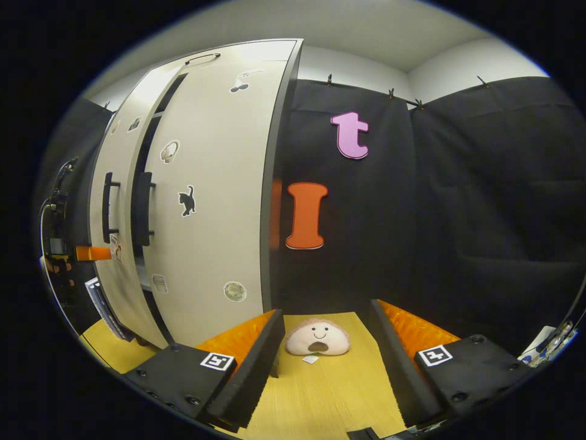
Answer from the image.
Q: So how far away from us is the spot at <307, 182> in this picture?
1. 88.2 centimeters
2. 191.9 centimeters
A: 1.
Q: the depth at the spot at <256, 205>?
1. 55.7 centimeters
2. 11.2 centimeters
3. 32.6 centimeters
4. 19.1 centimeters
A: 3.
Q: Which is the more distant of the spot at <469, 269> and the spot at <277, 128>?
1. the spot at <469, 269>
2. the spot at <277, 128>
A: 1.
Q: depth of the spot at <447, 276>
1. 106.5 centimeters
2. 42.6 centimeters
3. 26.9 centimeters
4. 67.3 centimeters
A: 4.
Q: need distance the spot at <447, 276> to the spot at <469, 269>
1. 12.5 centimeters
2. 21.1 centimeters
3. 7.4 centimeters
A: 1.
